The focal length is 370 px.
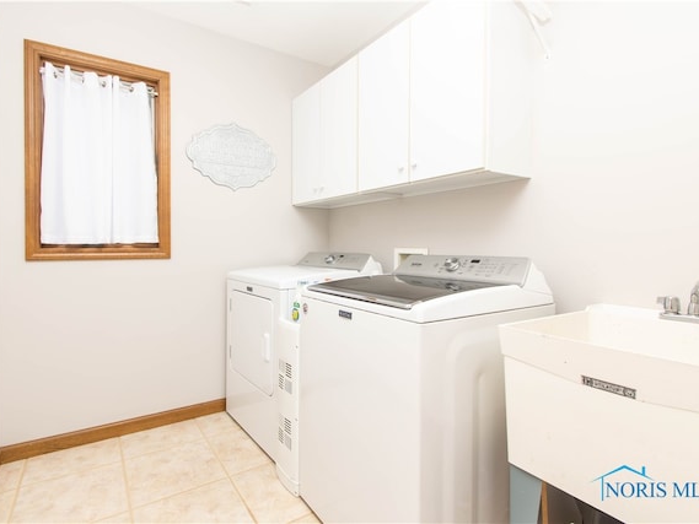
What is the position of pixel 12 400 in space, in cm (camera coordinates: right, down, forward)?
(-173, 71, 187)

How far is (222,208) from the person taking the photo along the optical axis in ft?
8.08

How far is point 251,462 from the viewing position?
1922 mm

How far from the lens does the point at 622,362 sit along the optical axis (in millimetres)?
851

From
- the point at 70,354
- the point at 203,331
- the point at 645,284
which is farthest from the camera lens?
the point at 203,331

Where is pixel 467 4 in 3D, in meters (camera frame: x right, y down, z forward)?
(0.46, -1.01, 1.48)

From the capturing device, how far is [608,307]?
1.39m

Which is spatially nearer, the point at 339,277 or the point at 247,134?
the point at 339,277

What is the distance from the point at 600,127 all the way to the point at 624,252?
1.59 feet

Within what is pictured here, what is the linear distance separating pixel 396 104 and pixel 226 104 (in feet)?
4.15

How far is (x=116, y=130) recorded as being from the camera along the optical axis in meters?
2.11

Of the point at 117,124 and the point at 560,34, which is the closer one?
the point at 560,34

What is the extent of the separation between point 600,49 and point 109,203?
246 centimetres

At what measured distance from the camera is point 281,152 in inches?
106

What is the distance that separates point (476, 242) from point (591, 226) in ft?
1.62

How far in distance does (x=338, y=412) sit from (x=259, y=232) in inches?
61.1

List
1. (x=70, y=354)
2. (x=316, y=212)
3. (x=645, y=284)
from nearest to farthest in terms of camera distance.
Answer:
(x=645, y=284) → (x=70, y=354) → (x=316, y=212)

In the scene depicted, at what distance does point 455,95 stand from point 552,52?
1.56 ft

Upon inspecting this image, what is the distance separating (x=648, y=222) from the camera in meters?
1.34

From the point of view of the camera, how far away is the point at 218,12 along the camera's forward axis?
2.18 metres

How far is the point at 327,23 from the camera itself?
2.30 metres

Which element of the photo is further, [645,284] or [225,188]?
[225,188]

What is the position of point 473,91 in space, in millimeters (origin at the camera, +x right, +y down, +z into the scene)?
(478, -661, 1463)
